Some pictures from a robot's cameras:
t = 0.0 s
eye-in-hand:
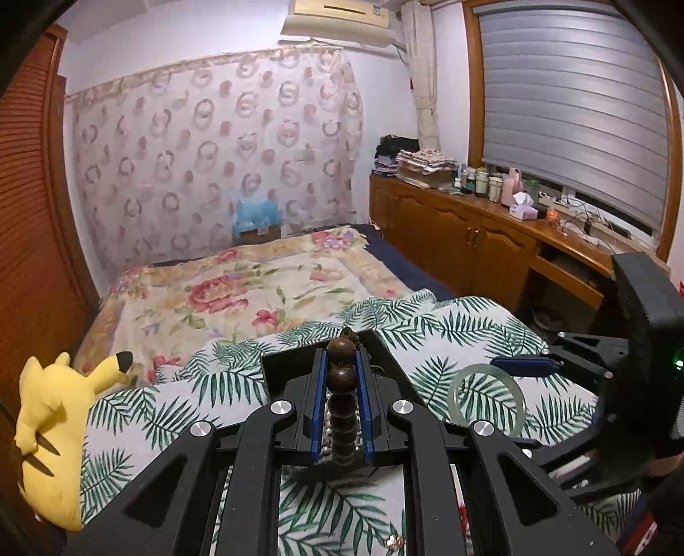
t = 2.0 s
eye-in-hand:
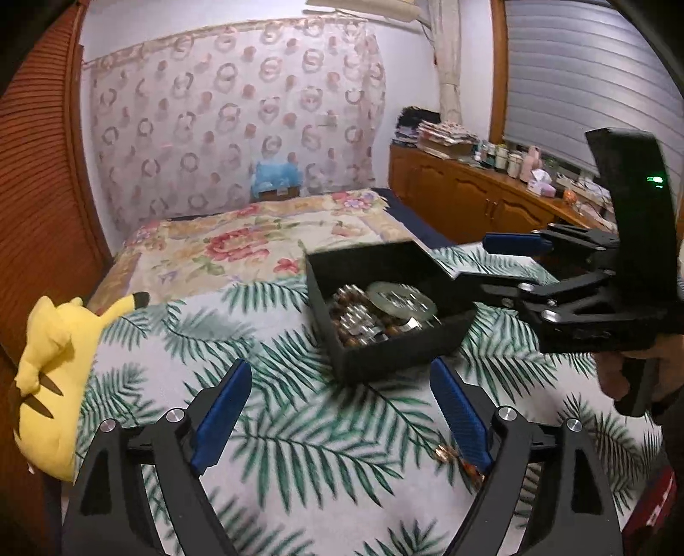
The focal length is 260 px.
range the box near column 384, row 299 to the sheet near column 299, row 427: 5.3 inches
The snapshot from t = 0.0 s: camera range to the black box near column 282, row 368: 10.4 inches
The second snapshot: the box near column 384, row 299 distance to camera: 9.4 inches
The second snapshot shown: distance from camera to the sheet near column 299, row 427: 7.1 inches
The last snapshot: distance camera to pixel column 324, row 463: 6.3 inches
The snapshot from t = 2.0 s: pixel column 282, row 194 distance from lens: 68.9 inches
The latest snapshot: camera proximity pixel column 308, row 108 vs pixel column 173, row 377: Pixel column 173, row 377
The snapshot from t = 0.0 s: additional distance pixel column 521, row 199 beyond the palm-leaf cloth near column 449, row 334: 27.7 inches
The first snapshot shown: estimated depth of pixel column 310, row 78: 58.7 inches
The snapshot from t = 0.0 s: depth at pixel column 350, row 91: 64.8 inches
